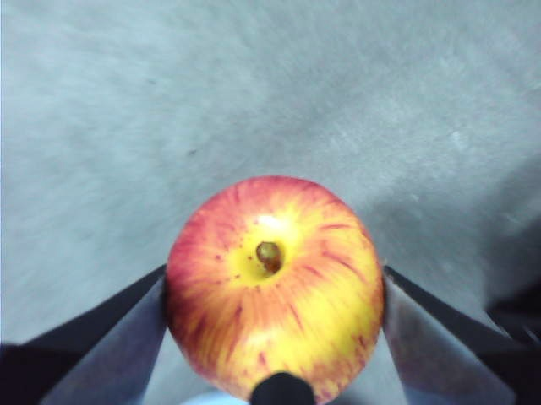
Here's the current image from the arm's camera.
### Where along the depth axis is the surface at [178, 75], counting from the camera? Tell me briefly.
The camera sees the surface at [178, 75] at a depth of 31.7 cm.

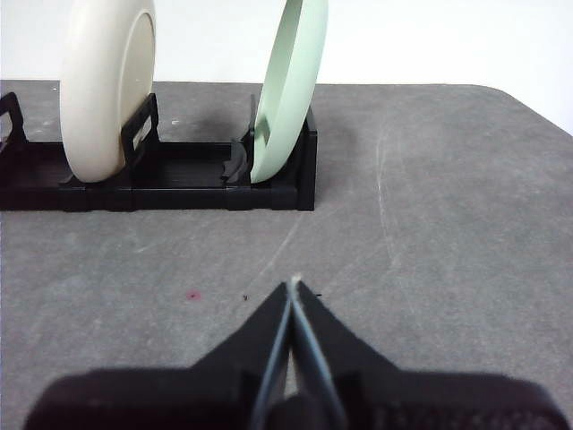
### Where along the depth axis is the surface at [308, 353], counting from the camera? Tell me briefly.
The camera sees the surface at [308, 353] at a depth of 9.4 cm.

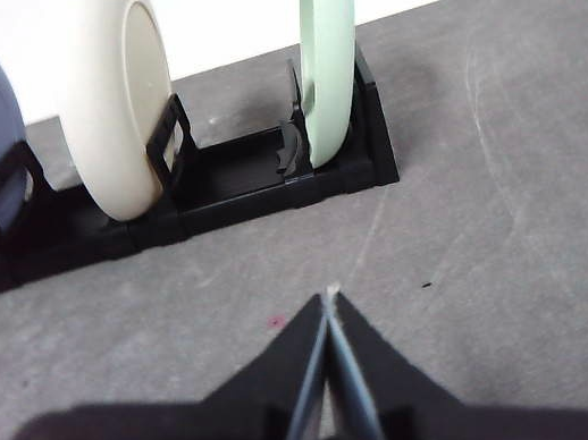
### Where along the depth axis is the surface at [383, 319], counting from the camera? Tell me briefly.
The camera sees the surface at [383, 319] at a depth of 28.1 cm.

